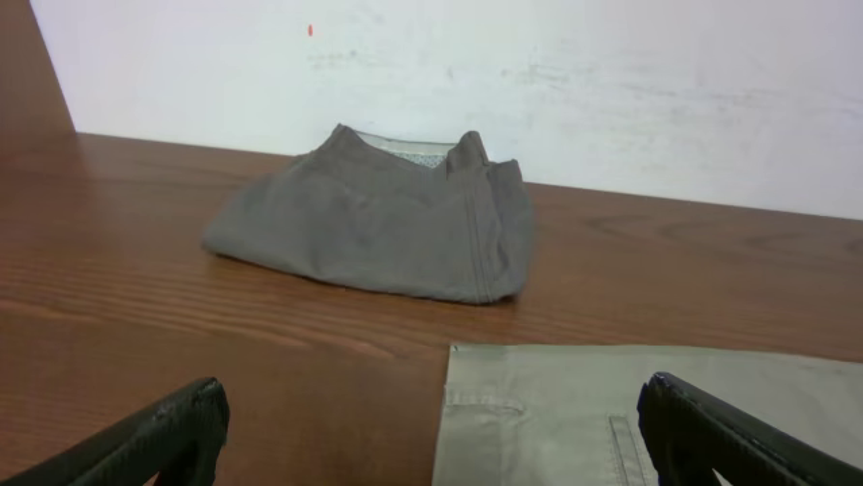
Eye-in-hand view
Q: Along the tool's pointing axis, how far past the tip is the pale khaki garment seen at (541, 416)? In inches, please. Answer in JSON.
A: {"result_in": 5.5}
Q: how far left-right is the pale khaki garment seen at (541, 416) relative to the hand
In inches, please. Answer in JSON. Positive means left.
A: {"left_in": -2.8}
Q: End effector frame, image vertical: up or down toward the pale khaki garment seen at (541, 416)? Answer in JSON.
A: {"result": "down"}
